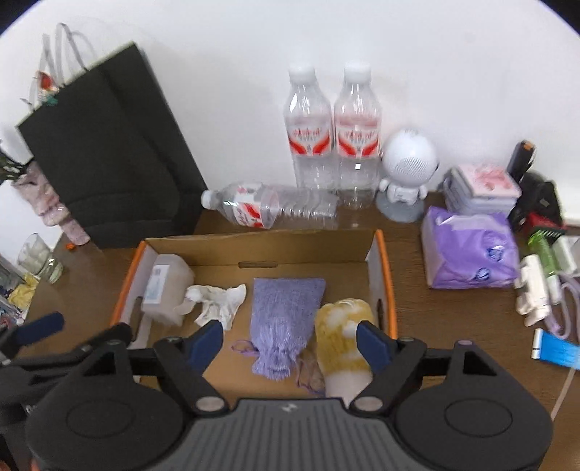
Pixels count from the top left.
Operator: Report the depth value at the point at (315,169). No need to be exact.
Robot: around 37 cm
Operator: Okay, the point at (86,405) versus the point at (241,349): which one's closer to the camera?
Robot: the point at (86,405)
Operator: What depth would a depth sensor at the camera report for the point at (112,360)? No need to be exact.
Robot: around 7 cm
Operator: Check: the point at (475,301) nearer than 70 cm to camera?
Robot: yes
Operator: What's the depth to the point at (481,198)? No need to be exact.
Robot: around 31 cm
Operator: What is the depth value of the point at (198,123)? No need to be exact.
Robot: around 37 cm
